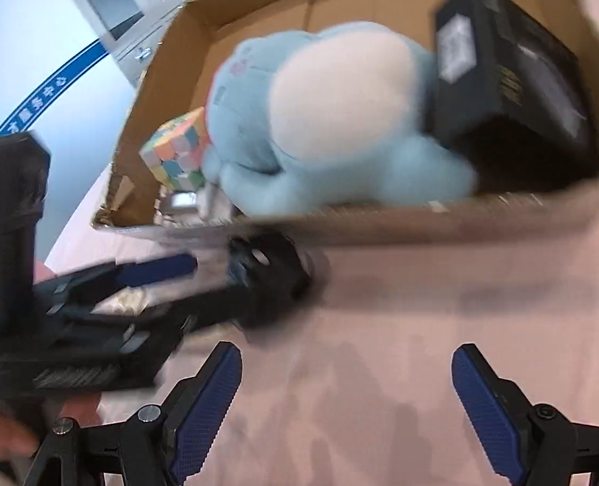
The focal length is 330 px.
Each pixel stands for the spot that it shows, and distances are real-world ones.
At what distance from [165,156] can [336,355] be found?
8.83 inches

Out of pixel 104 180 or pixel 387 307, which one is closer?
pixel 387 307

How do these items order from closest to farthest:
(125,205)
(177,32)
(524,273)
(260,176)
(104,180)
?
(524,273) → (260,176) → (125,205) → (177,32) → (104,180)

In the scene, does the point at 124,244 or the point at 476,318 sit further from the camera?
the point at 124,244

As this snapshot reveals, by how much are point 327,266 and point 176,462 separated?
0.17m

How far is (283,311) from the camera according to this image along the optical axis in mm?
204

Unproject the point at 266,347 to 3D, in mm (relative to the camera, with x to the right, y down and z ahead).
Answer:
(-22, 65, 198)

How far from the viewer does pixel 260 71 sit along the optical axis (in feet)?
0.58

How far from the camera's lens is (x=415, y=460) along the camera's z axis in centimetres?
11.9

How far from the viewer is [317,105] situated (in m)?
0.16

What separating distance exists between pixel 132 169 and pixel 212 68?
16.8 centimetres

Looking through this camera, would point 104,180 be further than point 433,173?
Yes

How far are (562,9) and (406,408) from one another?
0.897 ft

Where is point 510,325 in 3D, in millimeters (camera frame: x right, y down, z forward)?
(103, 41, 135)

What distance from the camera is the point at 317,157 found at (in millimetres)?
166

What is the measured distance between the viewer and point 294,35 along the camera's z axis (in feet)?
0.60

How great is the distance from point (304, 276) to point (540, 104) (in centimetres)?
16.0

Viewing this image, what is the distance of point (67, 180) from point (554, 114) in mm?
1702

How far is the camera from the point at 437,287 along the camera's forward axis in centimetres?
16.8

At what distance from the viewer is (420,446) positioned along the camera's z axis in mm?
123

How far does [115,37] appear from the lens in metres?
1.14

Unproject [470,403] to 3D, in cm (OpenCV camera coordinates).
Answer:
(5.1, 5.0, 8.2)

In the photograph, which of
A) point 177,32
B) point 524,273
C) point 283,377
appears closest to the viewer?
point 524,273
